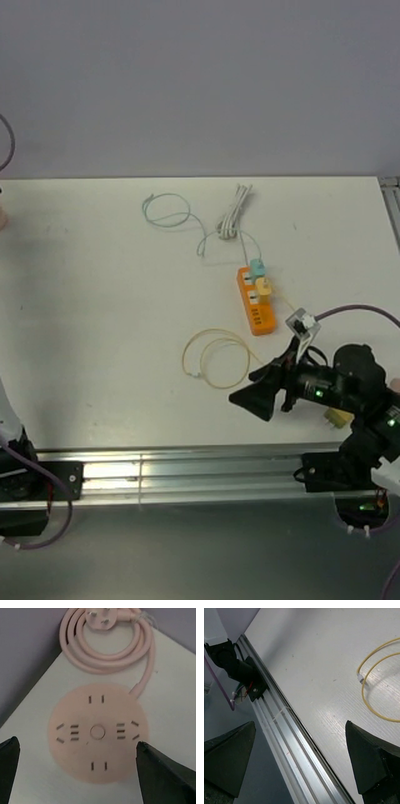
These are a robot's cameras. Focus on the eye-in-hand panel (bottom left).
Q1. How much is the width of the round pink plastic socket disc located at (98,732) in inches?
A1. I'd put it at 4.0 in.

